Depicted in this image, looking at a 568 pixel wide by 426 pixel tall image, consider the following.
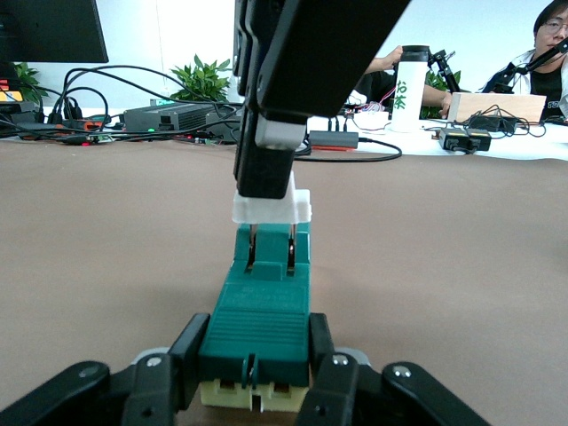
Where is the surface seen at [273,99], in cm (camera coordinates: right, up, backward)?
(-0.5, 4.7, -13.8)

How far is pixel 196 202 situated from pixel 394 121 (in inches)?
28.41

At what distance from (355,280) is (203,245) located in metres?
0.123

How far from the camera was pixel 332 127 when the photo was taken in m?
0.701

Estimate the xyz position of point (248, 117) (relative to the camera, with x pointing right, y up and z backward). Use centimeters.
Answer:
(-1.8, 4.6, -16.0)

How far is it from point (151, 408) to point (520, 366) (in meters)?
0.171

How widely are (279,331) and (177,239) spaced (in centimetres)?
17.4

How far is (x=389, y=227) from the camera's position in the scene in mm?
316

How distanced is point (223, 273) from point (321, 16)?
0.565ft

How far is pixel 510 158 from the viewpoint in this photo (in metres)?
0.636

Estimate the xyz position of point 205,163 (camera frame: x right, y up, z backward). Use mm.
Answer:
(-122, 80, -517)

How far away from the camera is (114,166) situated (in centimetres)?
49.6

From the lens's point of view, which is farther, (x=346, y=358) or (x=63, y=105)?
(x=63, y=105)

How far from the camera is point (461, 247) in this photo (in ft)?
0.926

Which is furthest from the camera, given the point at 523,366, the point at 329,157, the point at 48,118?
the point at 48,118

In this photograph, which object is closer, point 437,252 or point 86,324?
point 86,324

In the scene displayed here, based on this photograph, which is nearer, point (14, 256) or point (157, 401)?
point (157, 401)

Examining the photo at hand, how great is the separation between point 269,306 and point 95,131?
0.657m

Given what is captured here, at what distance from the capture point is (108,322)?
0.190 meters

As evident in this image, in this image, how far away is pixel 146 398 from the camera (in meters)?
0.089

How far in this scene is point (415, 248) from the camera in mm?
279

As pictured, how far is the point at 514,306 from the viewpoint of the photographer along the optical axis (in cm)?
21.0

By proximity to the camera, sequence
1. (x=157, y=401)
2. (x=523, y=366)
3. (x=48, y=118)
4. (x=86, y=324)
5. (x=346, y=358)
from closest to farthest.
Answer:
(x=157, y=401), (x=346, y=358), (x=523, y=366), (x=86, y=324), (x=48, y=118)
